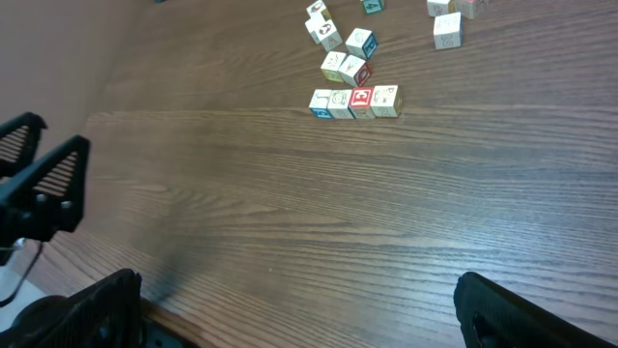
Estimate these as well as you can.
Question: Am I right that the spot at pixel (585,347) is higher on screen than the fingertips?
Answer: No.

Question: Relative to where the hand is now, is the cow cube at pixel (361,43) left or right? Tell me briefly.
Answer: Right!

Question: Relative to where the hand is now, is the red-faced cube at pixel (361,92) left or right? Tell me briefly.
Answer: Right!

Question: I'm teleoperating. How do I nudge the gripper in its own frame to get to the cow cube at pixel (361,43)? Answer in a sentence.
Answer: You'd move 3.0 inches right, 2.1 inches up and 16.1 inches forward.

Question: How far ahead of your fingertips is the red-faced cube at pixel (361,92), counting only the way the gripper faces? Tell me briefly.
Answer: 13.7 inches forward.

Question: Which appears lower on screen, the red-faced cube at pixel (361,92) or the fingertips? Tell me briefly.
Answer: The fingertips are lower in the frame.

